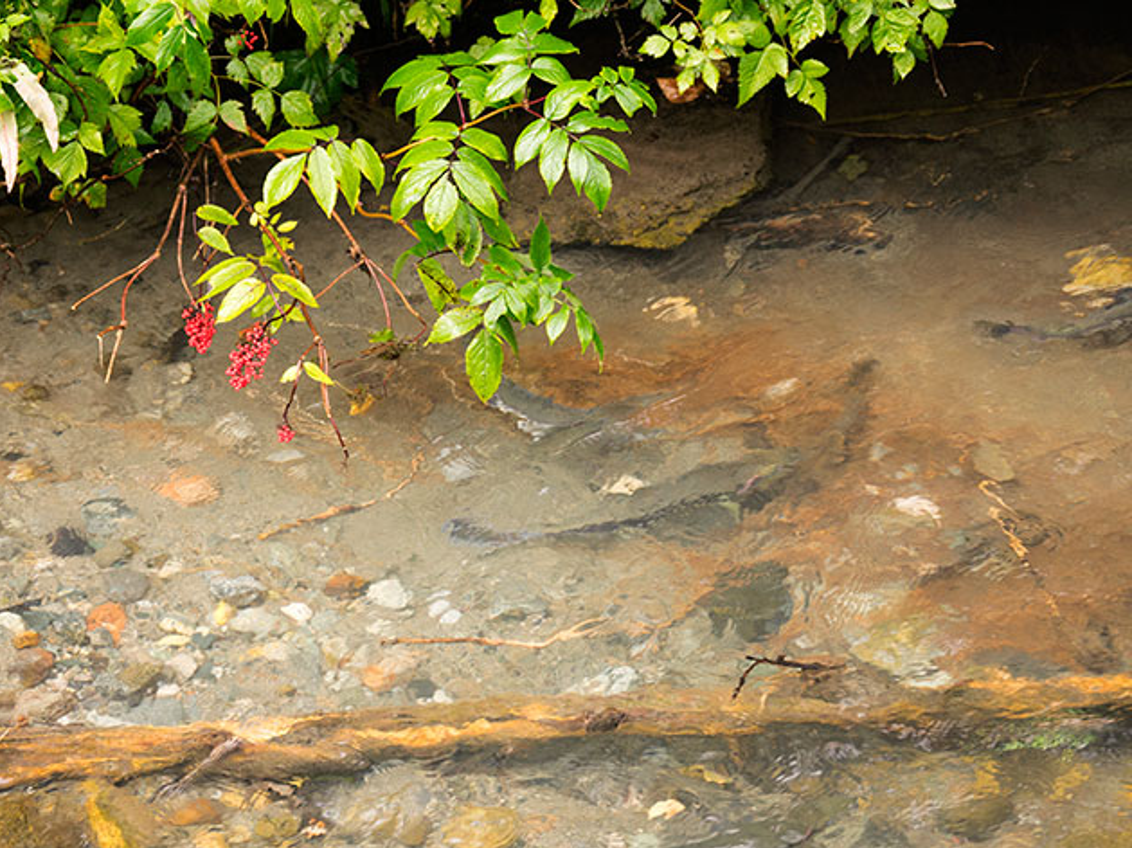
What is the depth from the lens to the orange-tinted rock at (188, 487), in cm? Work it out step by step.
Edge pixels: (157, 489), (219, 489)
True span across the line of sight ≈ 9.6 cm
Span in the image = 219 − 157 = 62 px
Focal length ≈ 4670 px
Depth = focal length × true span ÷ span in the image = 4670 × 9.6 ÷ 62 = 723.1 cm
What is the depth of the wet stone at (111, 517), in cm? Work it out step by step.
Edge pixels: (81, 516), (134, 516)
True span across the line of sight ≈ 8.2 cm
Span in the image = 134 − 81 = 53 px
Depth = focal length × true span ÷ span in the image = 4670 × 8.2 ÷ 53 = 722.5 cm
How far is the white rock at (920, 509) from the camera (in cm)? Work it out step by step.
Edge pixels: (893, 499), (943, 516)
True span across the line of sight ≈ 7.8 cm
Span in the image = √((943 − 893)² + (516 − 499)²) = 53 px
Depth = focal length × true span ÷ span in the image = 4670 × 7.8 ÷ 53 = 687.3 cm
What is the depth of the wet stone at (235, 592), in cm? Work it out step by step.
Edge pixels: (212, 593), (267, 590)
True span across the line of sight ≈ 8.3 cm
Span in the image = √((267 − 212)² + (593 − 590)²) = 55 px
Depth = focal length × true span ÷ span in the image = 4670 × 8.3 ÷ 55 = 704.7 cm
